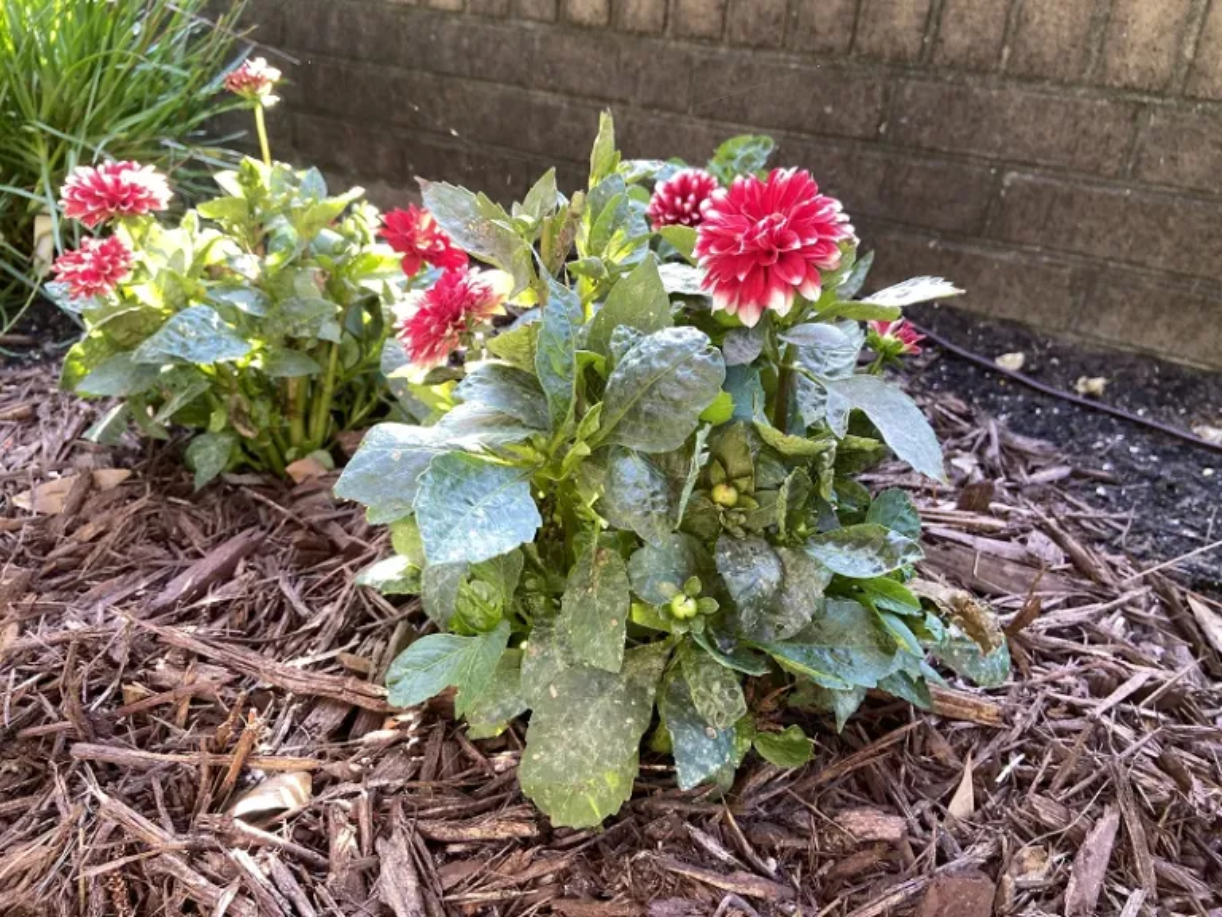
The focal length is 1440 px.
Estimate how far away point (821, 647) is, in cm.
77.0
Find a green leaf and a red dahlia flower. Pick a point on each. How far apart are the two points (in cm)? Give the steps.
Green leaf: at (589, 737), depth ≈ 75.6 cm
Red dahlia flower: at (769, 242), depth ≈ 70.2 cm
Difference across the image ≈ 26.8 cm
Depth difference = 75.6 - 70.2 = 5.4 cm
Straight-line distance = √(difference across the image² + depth difference²) = √(26.8² + 5.4²) = 27.3 cm
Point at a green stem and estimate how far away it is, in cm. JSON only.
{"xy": [325, 400], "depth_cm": 111.8}
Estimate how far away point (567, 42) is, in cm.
149.8
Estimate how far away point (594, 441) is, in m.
0.73
